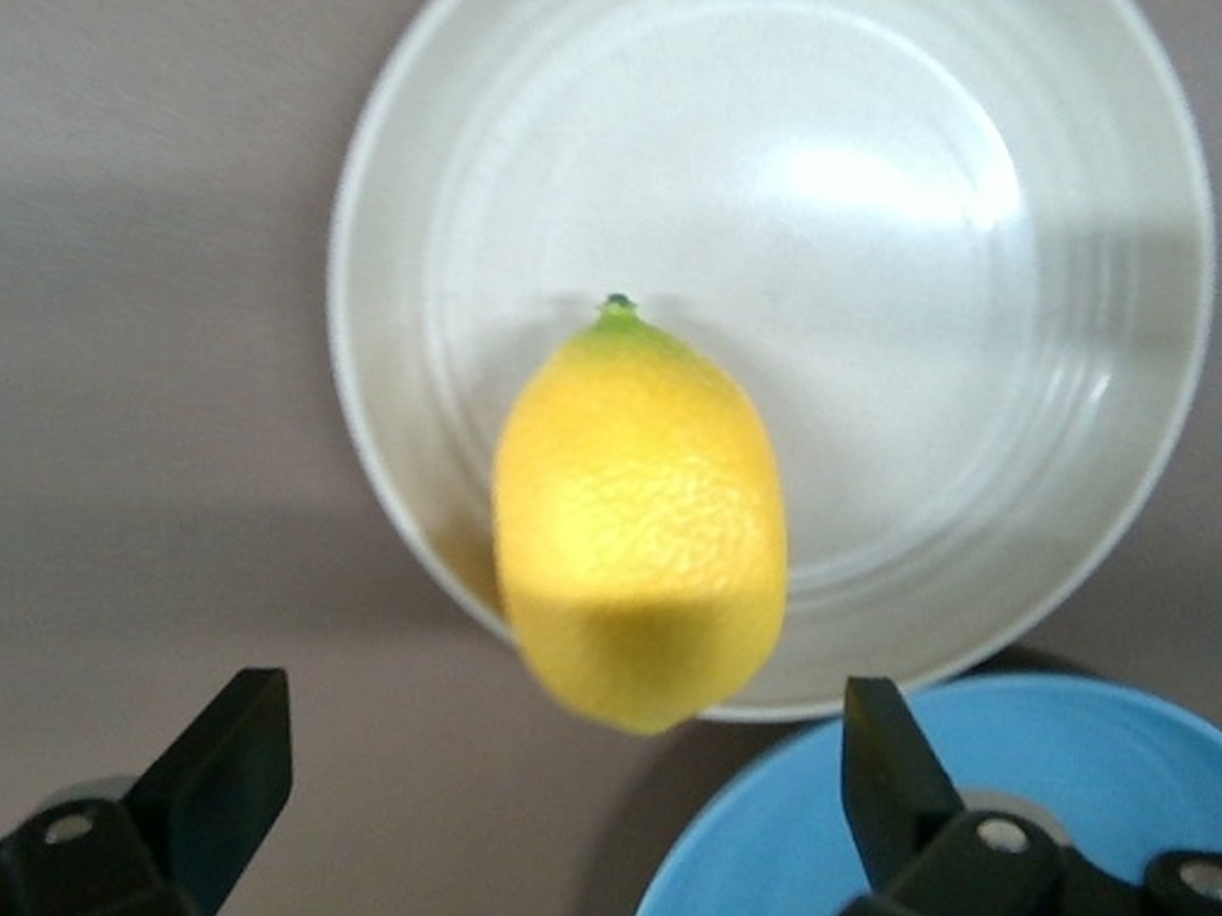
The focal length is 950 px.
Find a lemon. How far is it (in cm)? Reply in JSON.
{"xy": [640, 523], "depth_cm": 17.8}
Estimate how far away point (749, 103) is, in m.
0.215
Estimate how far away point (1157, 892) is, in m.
0.095
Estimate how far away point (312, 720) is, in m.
0.243
